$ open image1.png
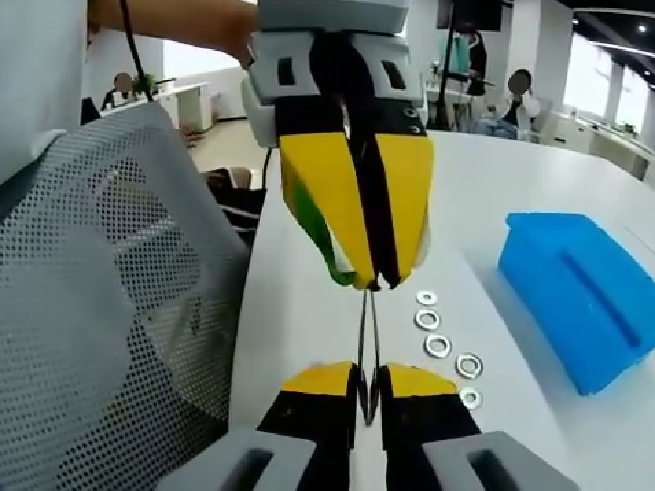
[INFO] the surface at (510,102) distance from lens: 1.78 m
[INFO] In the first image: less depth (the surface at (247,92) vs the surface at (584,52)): The surface at (247,92)
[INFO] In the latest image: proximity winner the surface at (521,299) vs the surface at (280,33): The surface at (280,33)
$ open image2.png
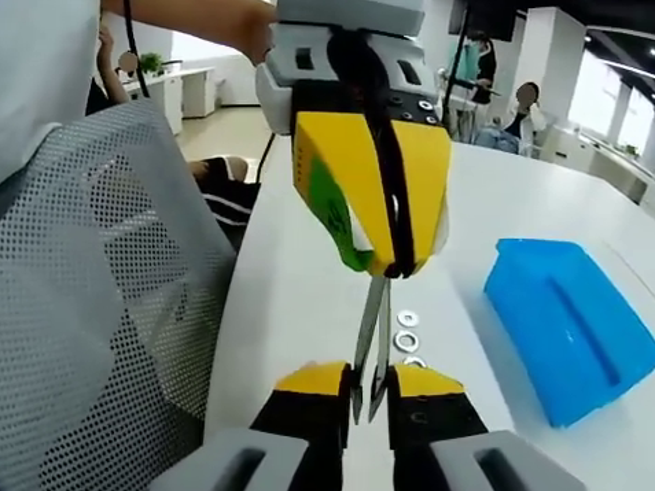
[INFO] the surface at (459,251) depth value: 0.29 m
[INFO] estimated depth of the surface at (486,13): 1.13 m
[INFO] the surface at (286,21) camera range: 0.11 m
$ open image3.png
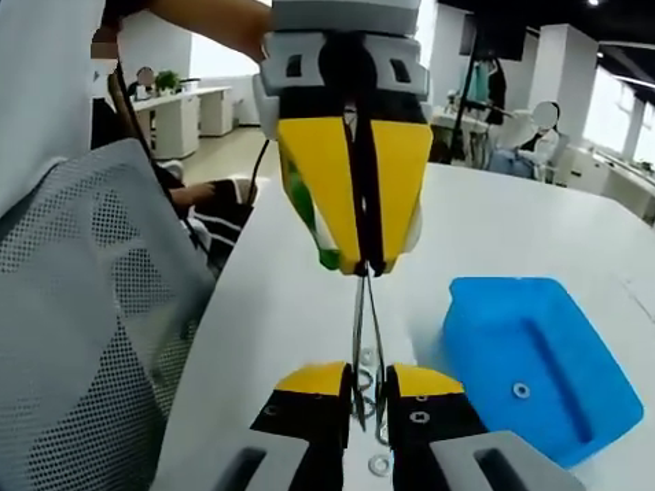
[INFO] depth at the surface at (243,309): 0.25 m
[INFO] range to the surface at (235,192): 1.04 m
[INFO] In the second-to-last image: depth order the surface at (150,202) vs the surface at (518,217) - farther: The surface at (518,217)
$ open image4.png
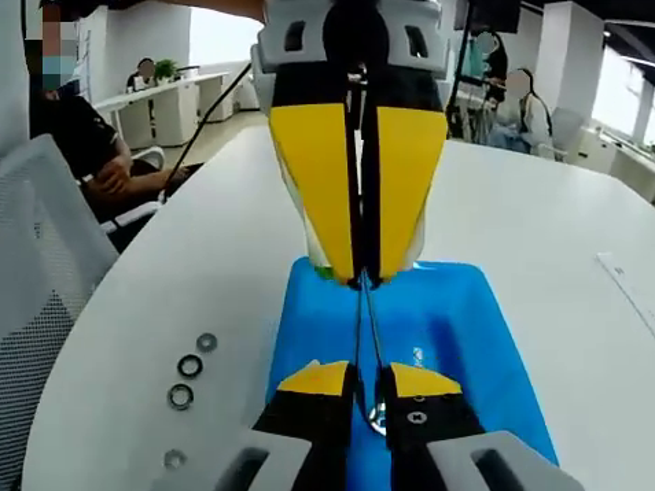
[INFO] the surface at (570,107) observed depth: 2.48 m
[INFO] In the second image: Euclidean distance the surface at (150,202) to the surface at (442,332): 0.24 m
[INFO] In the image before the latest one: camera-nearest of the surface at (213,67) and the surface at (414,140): The surface at (414,140)
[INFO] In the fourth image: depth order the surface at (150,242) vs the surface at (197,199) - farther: The surface at (197,199)
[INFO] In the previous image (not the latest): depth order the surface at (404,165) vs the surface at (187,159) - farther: The surface at (187,159)
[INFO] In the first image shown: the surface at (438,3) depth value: 1.40 m
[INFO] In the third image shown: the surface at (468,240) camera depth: 0.37 m
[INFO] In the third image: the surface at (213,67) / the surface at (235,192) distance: 3.99 m
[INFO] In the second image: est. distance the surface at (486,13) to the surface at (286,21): 1.91 m
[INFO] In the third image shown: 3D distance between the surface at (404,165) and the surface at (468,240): 0.32 m
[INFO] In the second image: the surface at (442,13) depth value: 2.93 m
